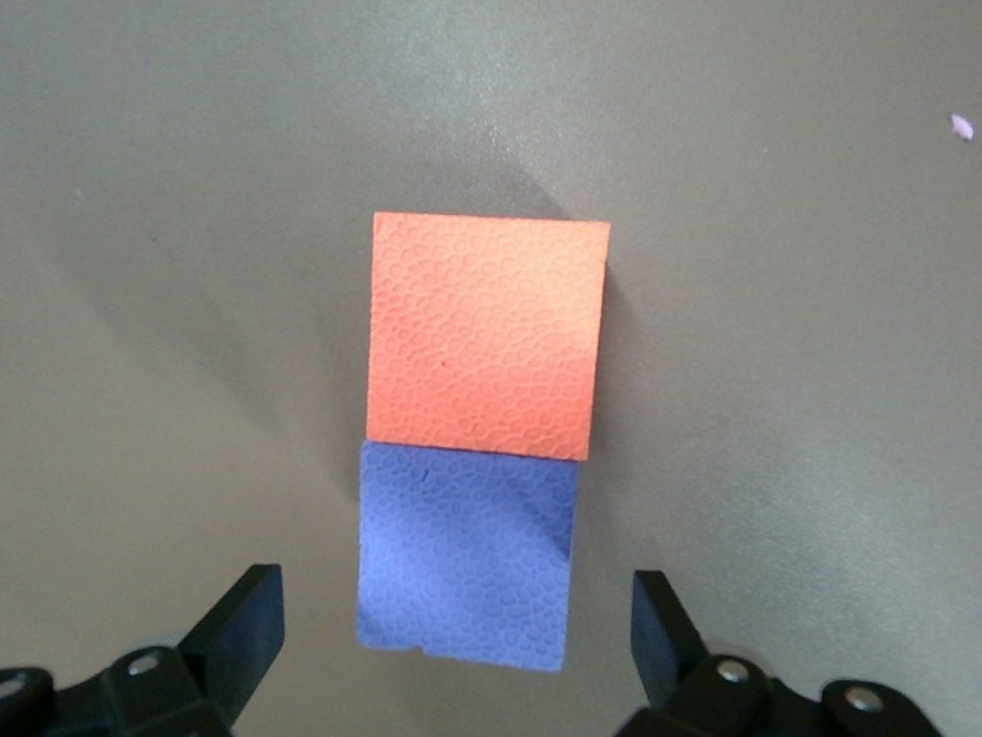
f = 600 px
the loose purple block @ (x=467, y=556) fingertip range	1.4 centimeters
